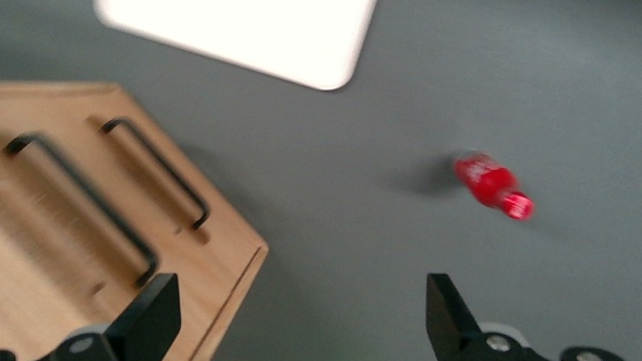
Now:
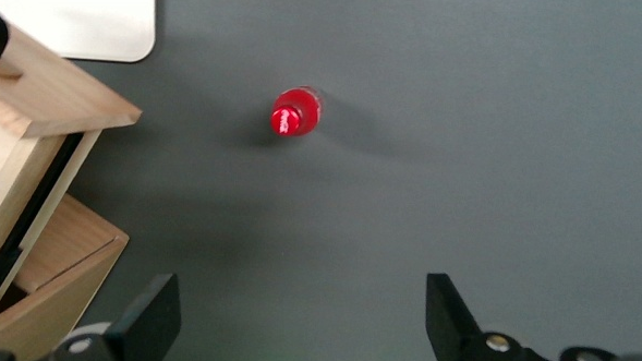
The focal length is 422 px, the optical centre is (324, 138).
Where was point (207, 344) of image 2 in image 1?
[314, 357]
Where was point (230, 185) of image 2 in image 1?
[379, 222]
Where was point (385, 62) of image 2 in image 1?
[553, 146]
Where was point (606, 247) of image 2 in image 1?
out of view
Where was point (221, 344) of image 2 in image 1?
[327, 360]
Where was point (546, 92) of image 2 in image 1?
out of view
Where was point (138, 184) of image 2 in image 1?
[292, 201]
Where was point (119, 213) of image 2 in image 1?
[266, 222]
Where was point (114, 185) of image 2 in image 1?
[269, 197]
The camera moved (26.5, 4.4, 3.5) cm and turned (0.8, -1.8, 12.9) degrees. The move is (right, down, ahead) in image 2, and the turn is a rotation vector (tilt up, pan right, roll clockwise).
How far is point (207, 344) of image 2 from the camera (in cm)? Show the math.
Match in image 1: (314, 357)
Lens distortion: small
With the camera's turn undone = (314, 357) rotated by (-0.8, 1.8, -12.9) degrees = (377, 360)
Shift in x = 377 - 207 = 170 px
Pixels from centre = 377 - 324 = 53 px
Depth = (focal length × move right - pixels from centre × move ahead) / shift = (422 × 26.5 - 53 × 3.5) / 170 = (11183 - 185.5) / 170 = 10997.5 / 170 = 64.7 cm
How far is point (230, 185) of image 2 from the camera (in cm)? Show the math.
Match in image 1: (379, 222)
Lens distortion: small
With the camera's turn undone = (379, 222) rotated by (-0.8, 1.8, -12.9) degrees = (411, 213)
Shift in x = 411 - 230 = 181 px
Pixels from centre = 411 - 324 = 87 px
Depth = (focal length × move right - pixels from centre × move ahead) / shift = (422 × 26.5 - 87 × 3.5) / 181 = (11183 - 304.5) / 181 = 10878.5 / 181 = 60.1 cm
